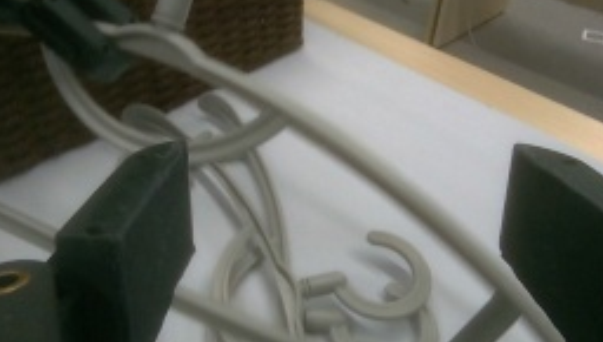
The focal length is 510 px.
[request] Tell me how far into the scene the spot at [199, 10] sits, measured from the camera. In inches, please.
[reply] approx. 17.3 inches
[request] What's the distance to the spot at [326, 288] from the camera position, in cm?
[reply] approx. 31.0 centimetres
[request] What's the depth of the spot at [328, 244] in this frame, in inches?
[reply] approx. 14.2 inches
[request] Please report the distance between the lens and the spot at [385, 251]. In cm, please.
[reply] approx. 35.8 centimetres
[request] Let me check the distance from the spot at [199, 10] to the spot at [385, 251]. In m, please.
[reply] approx. 0.258 metres
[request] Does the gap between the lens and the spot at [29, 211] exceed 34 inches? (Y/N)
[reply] N
